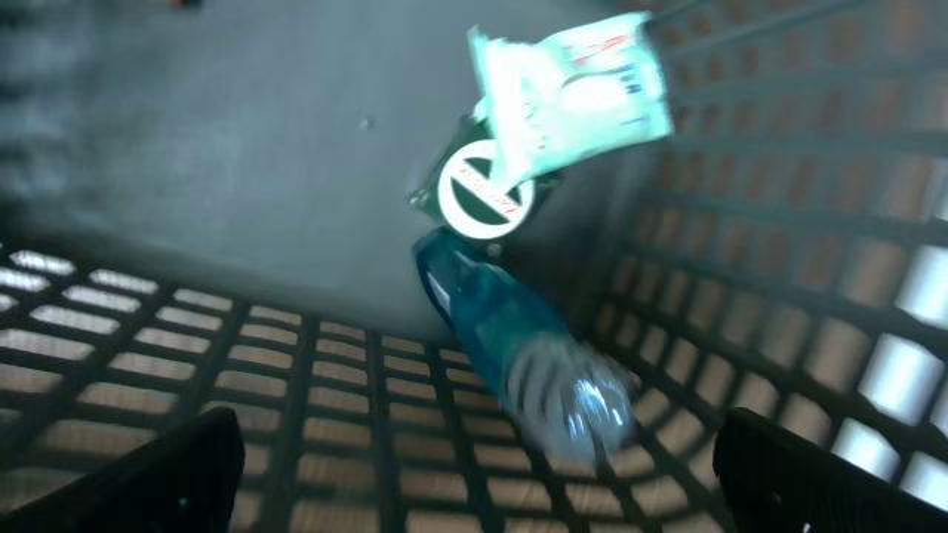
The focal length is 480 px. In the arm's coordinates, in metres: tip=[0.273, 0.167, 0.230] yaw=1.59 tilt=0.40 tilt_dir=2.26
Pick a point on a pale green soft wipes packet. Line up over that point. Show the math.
Pale green soft wipes packet: pixel (573, 86)
Going straight down, the gripper lands at: (367, 252)
Error right in the picture ≈ 0.117 m
Error up in the picture ≈ 0.097 m
Picture right, in the arm's axes = (cos(yaw), sin(yaw)) = (cos(1.59), sin(1.59)) = (-0.019, 1.000)
Picture up, in the arm's axes = (-sin(yaw), cos(yaw)) = (-1.000, -0.019)
Move = error right · picture right + error up · picture up = 0.117 · (-0.019, 1.000) + 0.097 · (-1.000, -0.019) = (-0.099, 0.115) m
New position = tip + move = (0.273, 0.167) + (-0.099, 0.115) = (0.174, 0.282) m
Distance to move = √((-0.099)² + 0.115²) = 0.152 m
Lined up before moving (within 0.02 m)? 0.152 ≥ 0.02, so no
